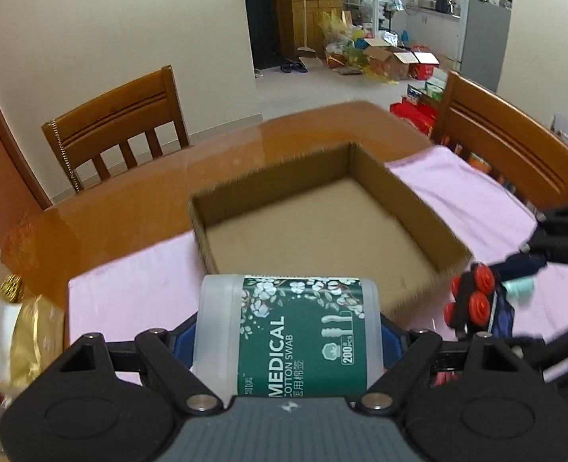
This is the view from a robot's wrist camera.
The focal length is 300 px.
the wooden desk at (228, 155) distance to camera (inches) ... 21.4
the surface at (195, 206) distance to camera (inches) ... 14.6
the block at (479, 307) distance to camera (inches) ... 5.6
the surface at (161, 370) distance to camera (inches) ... 2.7
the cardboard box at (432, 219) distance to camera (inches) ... 12.0
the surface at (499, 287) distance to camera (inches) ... 6.1
